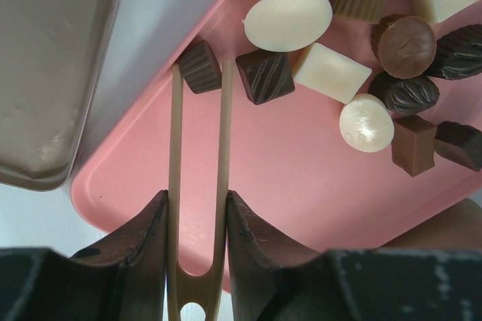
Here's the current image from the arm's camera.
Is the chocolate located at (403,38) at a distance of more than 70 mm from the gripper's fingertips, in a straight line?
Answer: Yep.
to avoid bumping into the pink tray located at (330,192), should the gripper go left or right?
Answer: Left.
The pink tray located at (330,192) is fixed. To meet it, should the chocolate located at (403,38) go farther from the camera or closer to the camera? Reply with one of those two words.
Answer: Farther.
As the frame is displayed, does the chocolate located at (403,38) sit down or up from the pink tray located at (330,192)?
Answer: Up.
